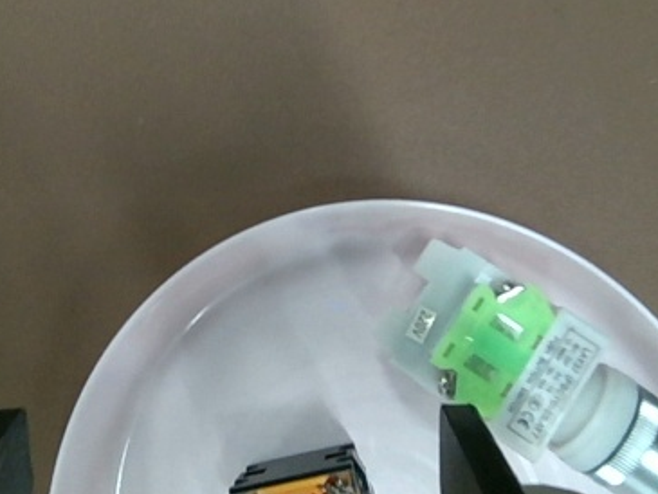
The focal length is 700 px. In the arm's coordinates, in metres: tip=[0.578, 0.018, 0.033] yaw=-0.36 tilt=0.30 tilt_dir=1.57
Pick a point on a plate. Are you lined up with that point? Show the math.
Plate: at (249, 361)
Where the gripper would land: (256, 392)
Error right in the picture ~ -0.002 m
Error up in the picture ~ 0.009 m
Picture right, in the arm's axes = (cos(yaw), sin(yaw)) = (cos(-0.36), sin(-0.36)) = (0.936, -0.352)
Picture up, in the arm's axes = (-sin(yaw), cos(yaw)) = (0.352, 0.936)
Move = error right * picture right + error up * picture up = -0.002 * (0.936, -0.352) + 0.009 * (0.352, 0.936) = (0.001, 0.009) m
New position = tip + move = (0.578, 0.018) + (0.001, 0.009) = (0.579, 0.027) m
Length of the move = sqrt(0.001**2 + 0.009**2) = 0.009 m
Lined up (within 0.02 m)? 0.009 < 0.02, so yes
